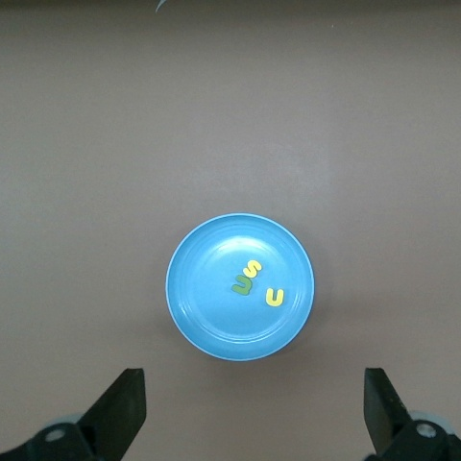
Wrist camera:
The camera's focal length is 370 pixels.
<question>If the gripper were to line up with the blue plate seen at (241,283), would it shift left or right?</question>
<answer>left</answer>
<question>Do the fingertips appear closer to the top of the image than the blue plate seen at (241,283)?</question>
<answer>no</answer>
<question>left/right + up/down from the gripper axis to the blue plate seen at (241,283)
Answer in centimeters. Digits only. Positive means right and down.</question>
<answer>[-4, 4]</answer>
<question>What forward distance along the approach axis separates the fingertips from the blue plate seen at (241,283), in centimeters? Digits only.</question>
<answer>35</answer>
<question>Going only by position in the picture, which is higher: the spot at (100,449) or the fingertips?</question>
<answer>the fingertips</answer>
